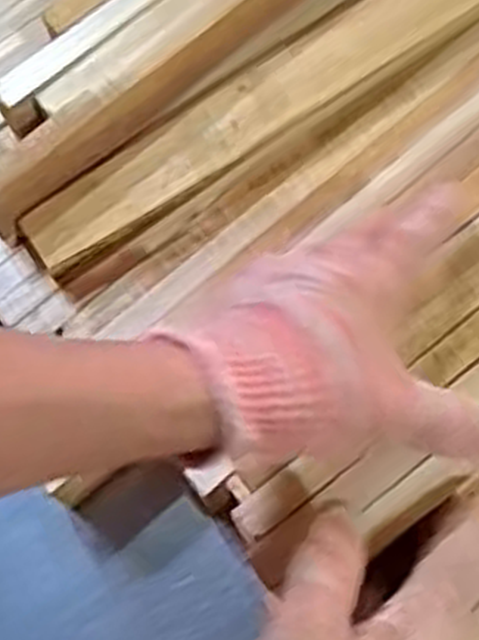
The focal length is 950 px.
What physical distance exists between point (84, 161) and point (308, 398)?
0.245 m

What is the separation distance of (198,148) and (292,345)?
203 mm

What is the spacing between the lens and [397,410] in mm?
412

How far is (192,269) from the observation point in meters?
0.565

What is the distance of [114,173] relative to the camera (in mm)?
571

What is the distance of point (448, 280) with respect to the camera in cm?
49.4

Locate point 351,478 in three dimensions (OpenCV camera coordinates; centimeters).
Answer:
(5.4, 7.4, 46.8)

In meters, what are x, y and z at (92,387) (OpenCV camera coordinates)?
(-0.054, 0.023, 0.361)

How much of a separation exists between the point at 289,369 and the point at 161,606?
21.4 centimetres

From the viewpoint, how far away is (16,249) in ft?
1.900

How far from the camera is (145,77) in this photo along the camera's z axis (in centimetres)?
56.0

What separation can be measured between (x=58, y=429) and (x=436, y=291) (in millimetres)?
224

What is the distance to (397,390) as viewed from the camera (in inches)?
16.24

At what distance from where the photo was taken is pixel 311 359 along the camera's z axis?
40.6 centimetres

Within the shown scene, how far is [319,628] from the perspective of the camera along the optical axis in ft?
1.258

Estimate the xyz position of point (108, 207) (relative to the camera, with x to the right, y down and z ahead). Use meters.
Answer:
(-0.078, -0.068, 0.564)
